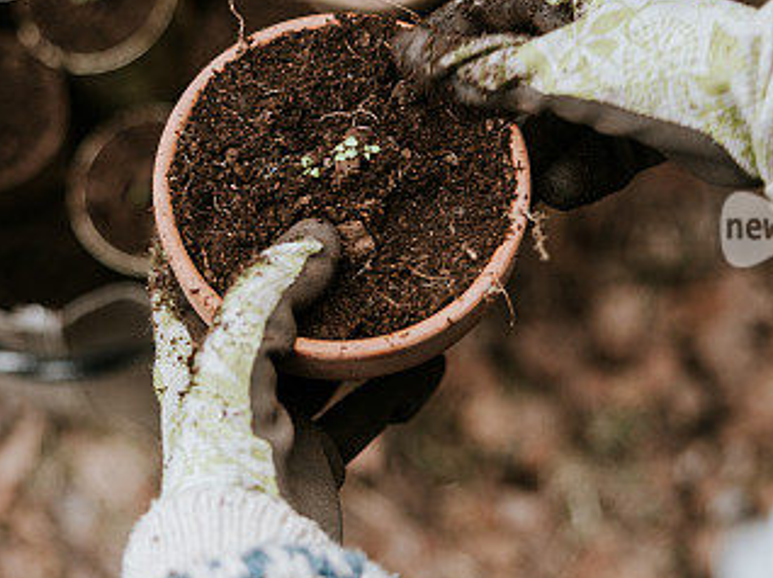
Query: Please report the distance between the lens and the gardening glove located at [623, 71]. (Unit: metres) No need to be exact.
Result: 0.61 meters
Query: Please identify which of the spot at [562, 384] and the spot at [679, 125] is nearest the camera.
Result: The spot at [679, 125]
Query: From where this photo was taken, how far away is the pot filled with dark soil located at [353, 180] in metres? No need to be exact.
Result: 0.63 meters
Query: If you measured straight from the pot filled with dark soil located at [353, 180] to the gardening glove located at [623, 71] with a ruler, what would you get in metres? No need to be exact.
Result: 0.10 meters
